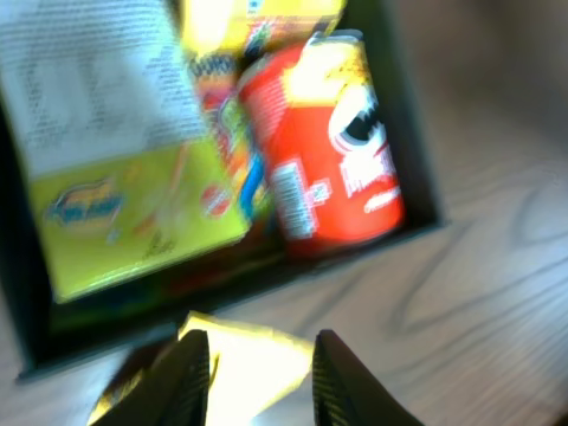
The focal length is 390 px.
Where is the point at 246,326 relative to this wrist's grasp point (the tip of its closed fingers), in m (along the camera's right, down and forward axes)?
(-0.017, 0.037, 0.146)

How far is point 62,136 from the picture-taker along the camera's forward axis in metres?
0.14

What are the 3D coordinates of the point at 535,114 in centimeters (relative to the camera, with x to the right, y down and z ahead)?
(23.0, -9.1, 36.5)

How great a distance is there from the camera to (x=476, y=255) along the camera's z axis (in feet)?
1.06

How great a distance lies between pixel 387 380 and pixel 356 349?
0.04 metres

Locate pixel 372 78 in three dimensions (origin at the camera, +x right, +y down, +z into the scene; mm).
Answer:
(46, -71, 205)

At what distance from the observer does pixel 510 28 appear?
359mm

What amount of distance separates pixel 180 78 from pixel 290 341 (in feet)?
0.57

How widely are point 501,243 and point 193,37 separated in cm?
29.6

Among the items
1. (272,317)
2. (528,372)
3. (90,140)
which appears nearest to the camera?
(90,140)

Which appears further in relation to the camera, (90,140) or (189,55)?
(189,55)

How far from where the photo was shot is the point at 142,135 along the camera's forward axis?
0.15 meters

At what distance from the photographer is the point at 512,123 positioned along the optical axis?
1.157 feet

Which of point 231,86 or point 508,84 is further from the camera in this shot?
point 508,84

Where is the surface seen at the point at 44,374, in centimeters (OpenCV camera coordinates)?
(-8.7, 5.8, 13.2)

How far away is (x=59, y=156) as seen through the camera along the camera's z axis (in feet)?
0.46

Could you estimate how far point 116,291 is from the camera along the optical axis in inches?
7.40

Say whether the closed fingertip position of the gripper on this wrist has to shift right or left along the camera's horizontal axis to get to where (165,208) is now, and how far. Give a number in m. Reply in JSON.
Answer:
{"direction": "left", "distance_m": 0.042}

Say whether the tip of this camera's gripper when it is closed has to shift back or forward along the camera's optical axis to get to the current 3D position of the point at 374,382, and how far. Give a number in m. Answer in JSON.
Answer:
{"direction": "back", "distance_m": 0.027}

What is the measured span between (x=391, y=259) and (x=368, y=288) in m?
0.03

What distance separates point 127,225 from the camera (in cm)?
14.9

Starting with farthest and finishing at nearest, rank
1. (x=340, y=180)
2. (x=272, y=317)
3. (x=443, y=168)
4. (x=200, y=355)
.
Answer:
(x=443, y=168)
(x=272, y=317)
(x=340, y=180)
(x=200, y=355)

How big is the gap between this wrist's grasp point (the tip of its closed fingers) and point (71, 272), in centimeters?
8.6

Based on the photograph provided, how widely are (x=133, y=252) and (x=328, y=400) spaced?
103 mm

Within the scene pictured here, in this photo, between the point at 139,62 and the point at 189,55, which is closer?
the point at 139,62

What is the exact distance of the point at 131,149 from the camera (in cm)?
15.2

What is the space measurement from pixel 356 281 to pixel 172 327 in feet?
0.49
